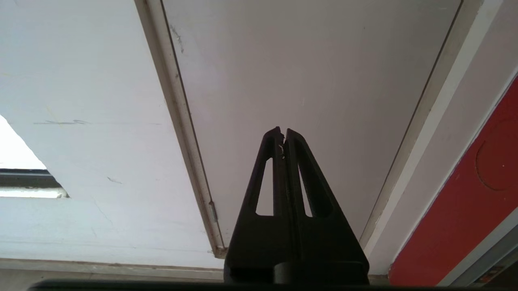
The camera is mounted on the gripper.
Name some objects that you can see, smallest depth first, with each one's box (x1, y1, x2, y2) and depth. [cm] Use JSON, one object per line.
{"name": "white door", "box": [164, 0, 459, 245], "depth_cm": 53.7}
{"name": "red panel", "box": [389, 80, 518, 285], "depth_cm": 55.1}
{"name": "window", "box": [0, 116, 68, 198], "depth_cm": 88.4}

